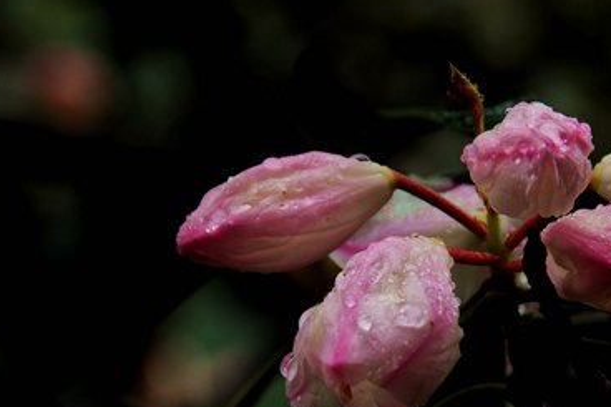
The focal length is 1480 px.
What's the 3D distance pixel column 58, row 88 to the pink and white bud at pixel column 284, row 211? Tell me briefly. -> Estimated: 23.6 centimetres.
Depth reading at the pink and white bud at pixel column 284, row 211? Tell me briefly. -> Roughly 25.8 centimetres.
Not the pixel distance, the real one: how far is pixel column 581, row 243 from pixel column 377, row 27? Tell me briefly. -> They're about 22.7 centimetres apart.
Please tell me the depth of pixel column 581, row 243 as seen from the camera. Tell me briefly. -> Roughly 25.0 centimetres.
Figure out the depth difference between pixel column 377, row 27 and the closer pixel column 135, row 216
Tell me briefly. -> Just about 7.7 centimetres.
